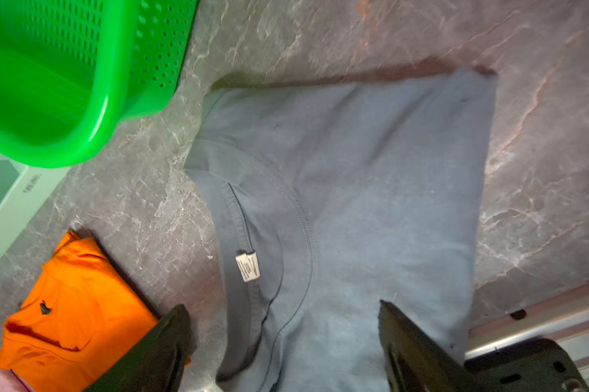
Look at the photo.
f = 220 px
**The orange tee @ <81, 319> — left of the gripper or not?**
Yes

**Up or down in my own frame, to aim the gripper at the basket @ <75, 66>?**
Up

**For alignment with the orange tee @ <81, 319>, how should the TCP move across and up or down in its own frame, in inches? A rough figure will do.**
Left: 10 in, down: 7 in

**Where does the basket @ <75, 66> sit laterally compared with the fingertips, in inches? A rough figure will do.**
Left: 8 in

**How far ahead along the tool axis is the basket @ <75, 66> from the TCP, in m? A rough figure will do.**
~0.18 m

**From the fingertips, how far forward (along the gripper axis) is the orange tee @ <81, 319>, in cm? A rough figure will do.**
~12 cm

